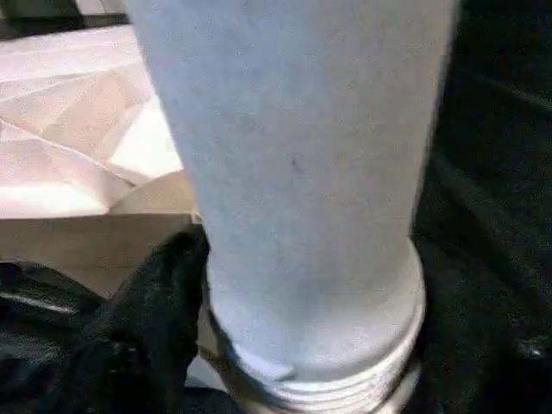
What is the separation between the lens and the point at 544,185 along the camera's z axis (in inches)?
8.41

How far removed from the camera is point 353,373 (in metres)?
0.074

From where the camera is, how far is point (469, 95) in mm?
305

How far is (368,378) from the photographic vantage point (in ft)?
0.244

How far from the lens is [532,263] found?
0.577 feet

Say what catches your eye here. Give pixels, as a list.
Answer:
- round corner socket (258, 379)

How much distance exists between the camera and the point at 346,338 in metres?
0.072
